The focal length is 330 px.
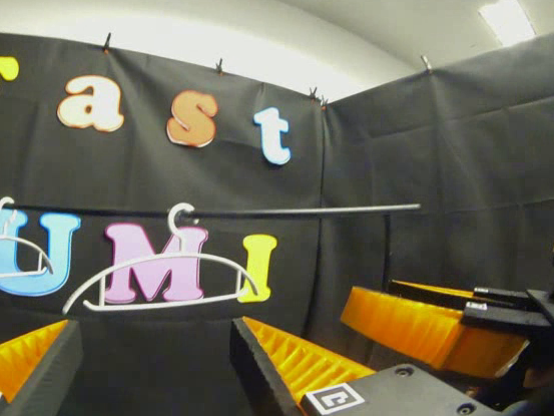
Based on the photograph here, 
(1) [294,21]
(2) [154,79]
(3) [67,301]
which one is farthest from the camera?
(1) [294,21]

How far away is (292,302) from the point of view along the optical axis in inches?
47.95

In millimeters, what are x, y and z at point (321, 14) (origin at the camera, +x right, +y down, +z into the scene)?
(554, -1822, 2331)

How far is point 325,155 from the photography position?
4.662 feet

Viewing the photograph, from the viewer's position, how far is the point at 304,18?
224.5cm

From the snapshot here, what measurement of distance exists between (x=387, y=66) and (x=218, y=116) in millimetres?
2382

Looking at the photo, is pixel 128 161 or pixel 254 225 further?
pixel 254 225

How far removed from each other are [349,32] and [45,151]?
9.249ft

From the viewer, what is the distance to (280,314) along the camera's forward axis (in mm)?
1180

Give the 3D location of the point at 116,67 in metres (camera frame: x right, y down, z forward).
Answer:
(-0.577, -0.616, 0.999)

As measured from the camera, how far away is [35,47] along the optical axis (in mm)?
794

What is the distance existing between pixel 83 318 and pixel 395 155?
1221 mm

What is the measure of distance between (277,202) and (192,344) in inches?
26.11

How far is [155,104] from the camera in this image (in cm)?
106.6

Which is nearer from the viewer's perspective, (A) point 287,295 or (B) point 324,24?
(A) point 287,295

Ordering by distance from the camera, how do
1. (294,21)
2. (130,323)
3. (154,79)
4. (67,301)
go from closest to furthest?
(67,301) → (130,323) → (154,79) → (294,21)

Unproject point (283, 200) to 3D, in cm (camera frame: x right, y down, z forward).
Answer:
(2.5, -3.0, 127.2)

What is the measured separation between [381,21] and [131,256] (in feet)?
9.50

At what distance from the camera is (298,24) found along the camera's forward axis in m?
2.18

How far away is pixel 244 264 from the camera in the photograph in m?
1.12

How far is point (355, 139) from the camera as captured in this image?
130.2 cm

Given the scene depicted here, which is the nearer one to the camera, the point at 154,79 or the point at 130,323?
the point at 130,323

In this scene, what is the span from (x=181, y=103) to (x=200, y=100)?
0.09 meters
